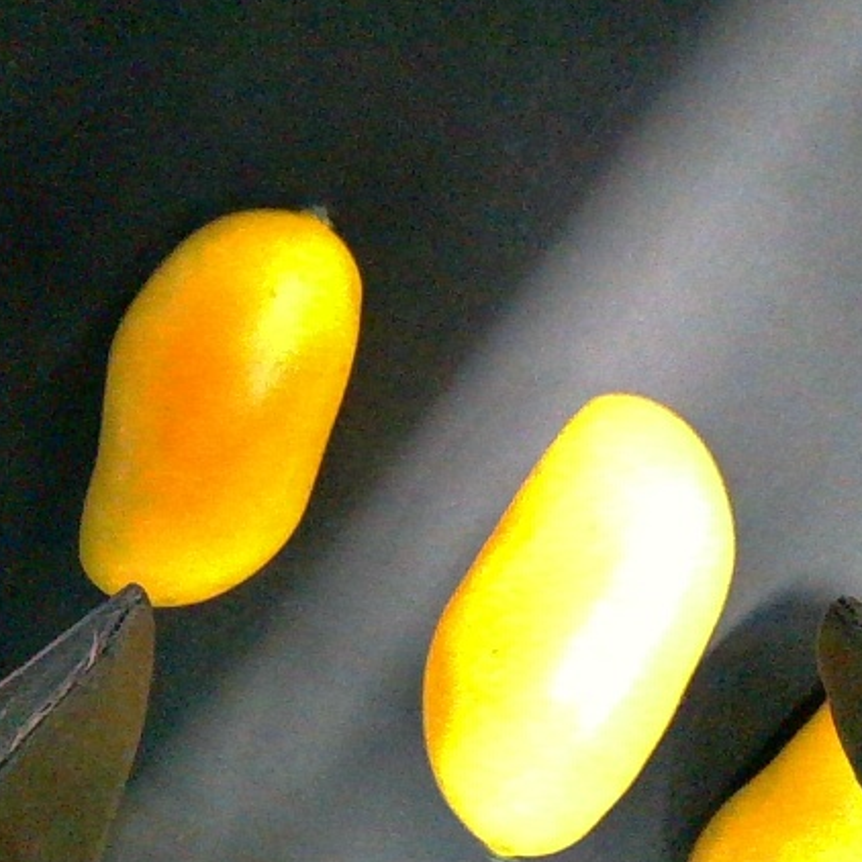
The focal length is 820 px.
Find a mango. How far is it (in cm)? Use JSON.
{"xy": [579, 624], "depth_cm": 18.6}
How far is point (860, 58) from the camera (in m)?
0.217
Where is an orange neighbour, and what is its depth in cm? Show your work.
Location: (225, 409)
Endpoints: (174, 606), (265, 210)
Apparent size = sqrt((265 - 174)**2 + (606 - 210)**2) = 406 px
True size ~ 11.0 cm
Depth = focal length * true size / apparent size = 820 * 11.0 / 406 = 22.2 cm
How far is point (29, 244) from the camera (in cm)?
26.6
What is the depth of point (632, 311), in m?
0.230
